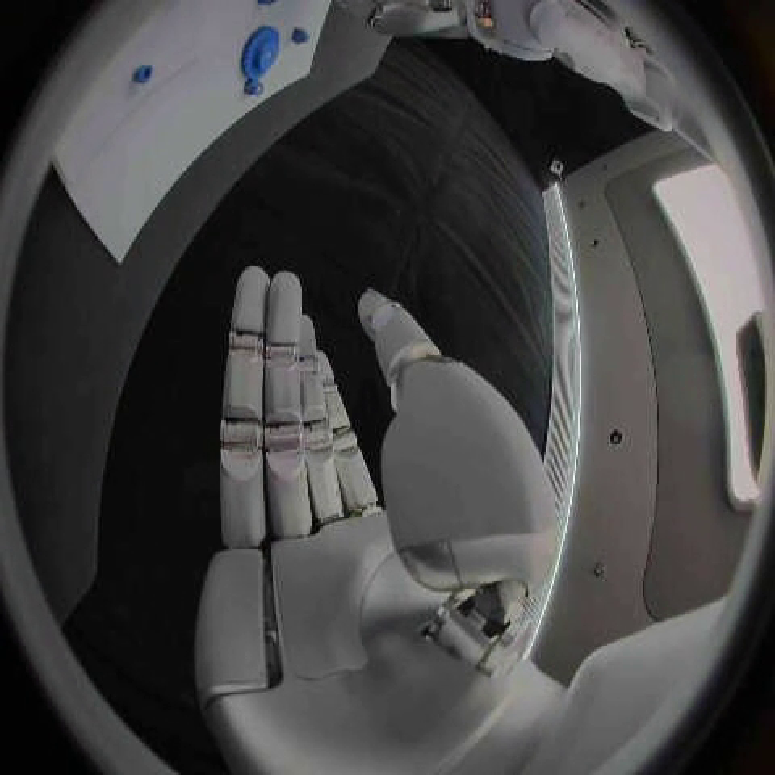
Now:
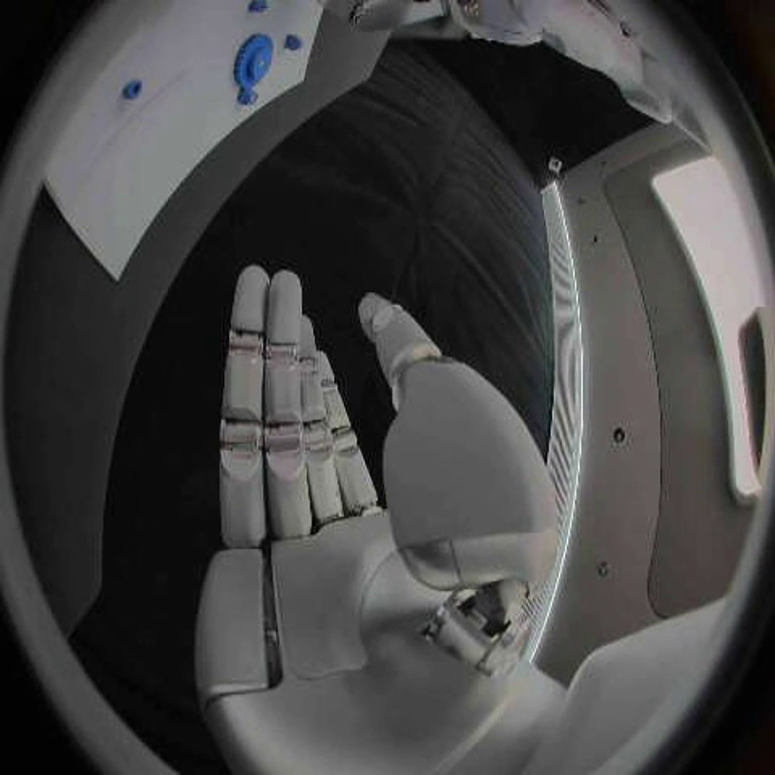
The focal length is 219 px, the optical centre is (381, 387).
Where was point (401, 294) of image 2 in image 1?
[401, 291]
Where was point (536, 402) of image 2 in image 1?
[535, 403]
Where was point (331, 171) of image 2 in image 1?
[334, 166]
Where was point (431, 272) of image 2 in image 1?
[432, 269]
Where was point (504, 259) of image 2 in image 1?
[504, 259]
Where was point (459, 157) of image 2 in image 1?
[461, 156]
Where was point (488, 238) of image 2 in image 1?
[489, 237]
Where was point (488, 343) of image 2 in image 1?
[487, 341]
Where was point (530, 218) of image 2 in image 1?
[531, 220]
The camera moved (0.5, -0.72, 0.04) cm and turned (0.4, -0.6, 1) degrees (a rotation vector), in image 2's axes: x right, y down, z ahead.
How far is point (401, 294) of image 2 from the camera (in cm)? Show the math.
Same point in image 1: (401, 291)
Lens distortion: too large to triangulate
Depth ≈ 82.3 cm
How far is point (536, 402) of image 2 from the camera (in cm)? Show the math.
Same point in image 1: (535, 403)
Lens distortion: too large to triangulate
Depth ≈ 128.7 cm
